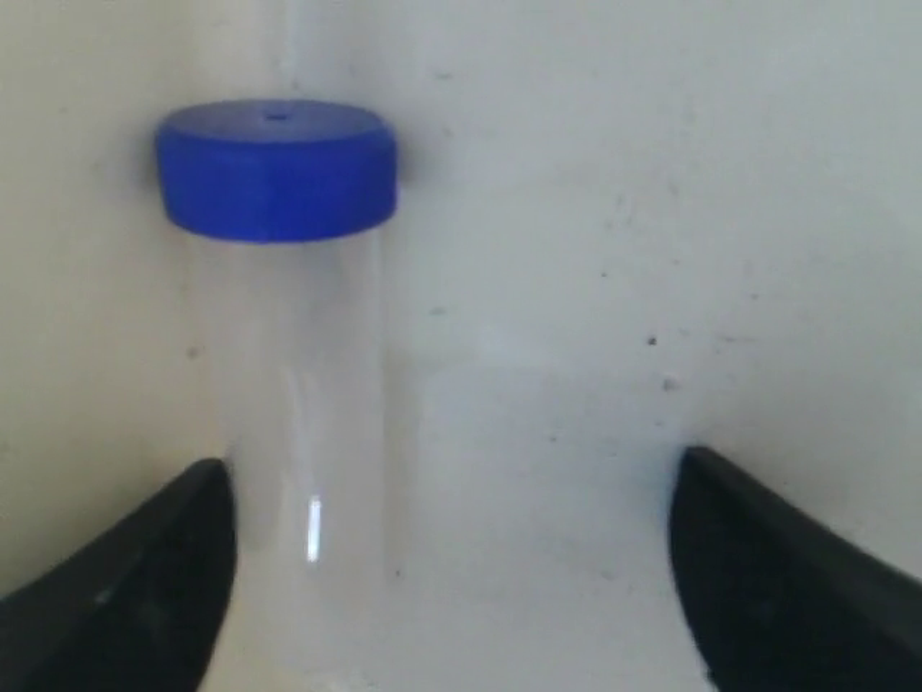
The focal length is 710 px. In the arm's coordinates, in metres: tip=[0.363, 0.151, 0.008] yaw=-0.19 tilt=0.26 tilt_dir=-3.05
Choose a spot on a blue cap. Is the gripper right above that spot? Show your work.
Blue cap: at (254, 172)
Going straight down, the gripper lands at: (466, 477)
Error right in the picture ≈ -0.022 m
Error up in the picture ≈ 0.058 m
Picture right, in the arm's axes = (cos(yaw), sin(yaw)) = (cos(-0.19), sin(-0.19)) = (0.982, -0.189)
Picture up, in the arm's axes = (-sin(yaw), cos(yaw)) = (0.189, 0.982)
Move = error right × picture right + error up × picture up = -0.022 × (0.982, -0.189) + 0.058 × (0.189, 0.982) = (-0.011, 0.061) m
Goal = tip + move = (0.363, 0.151) + (-0.011, 0.061) = (0.352, 0.212) m
Length of the move = √((-0.011)² + 0.061²) = 0.062 m
Lined up (within 0.02 m)? 0.062 ≥ 0.02, so no
